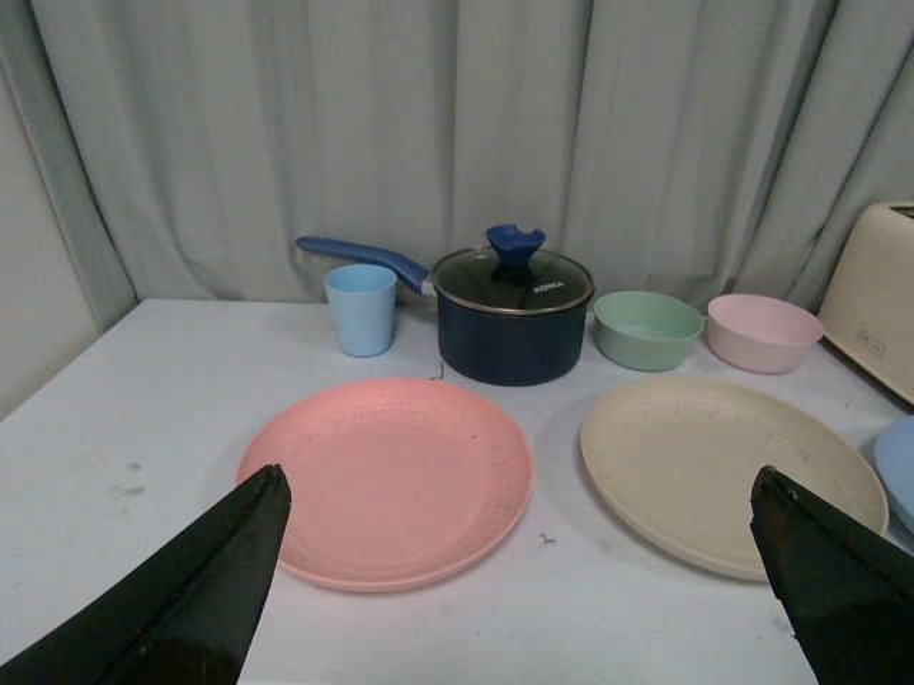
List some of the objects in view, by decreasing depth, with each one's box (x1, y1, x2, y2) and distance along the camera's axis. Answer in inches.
green bowl: [594, 291, 704, 371], 26.7 in
gray curtain: [0, 0, 136, 331], 26.7 in
pink bowl: [707, 294, 824, 374], 26.7 in
gray curtain: [33, 0, 914, 308], 23.9 in
cream toaster: [818, 203, 914, 402], 23.7 in
light blue cup: [324, 264, 397, 357], 22.8 in
dark blue saucepan: [296, 224, 594, 387], 20.9 in
blue plate: [874, 417, 914, 532], 19.3 in
beige plate: [581, 377, 888, 581], 18.9 in
pink plate: [237, 378, 533, 592], 17.8 in

